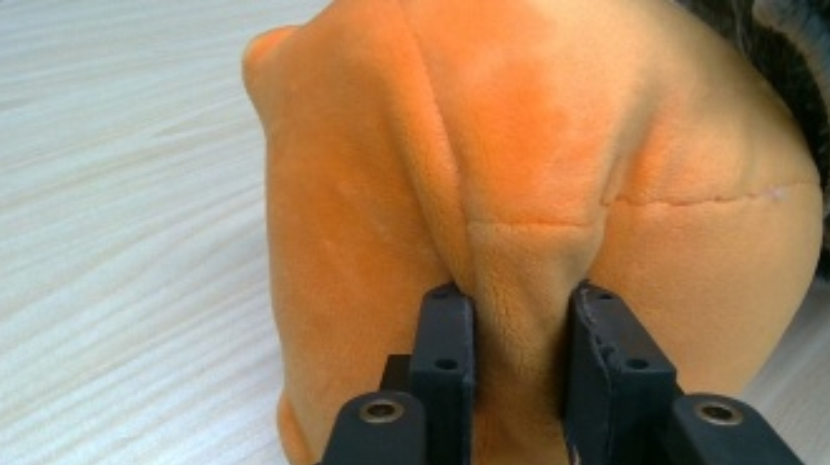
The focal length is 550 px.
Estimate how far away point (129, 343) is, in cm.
16.9
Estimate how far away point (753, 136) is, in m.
0.118
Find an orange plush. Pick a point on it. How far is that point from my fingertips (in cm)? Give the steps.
Where the fingertips would meet: pixel (517, 338), depth ≈ 11.4 cm
Orange plush: pixel (526, 144), depth ≈ 10.5 cm
Forward = object depth − fingertip depth = 10.5 − 11.4 = -0.9 cm
Right of the fingertips ≈ 0.1 cm
Down from the fingertips ≈ -3.8 cm
Distance = √(forward² + right² + down²) = √((-0.9)² + 0.1² + (-3.8)²) = 3.9 cm
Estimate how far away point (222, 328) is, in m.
0.175
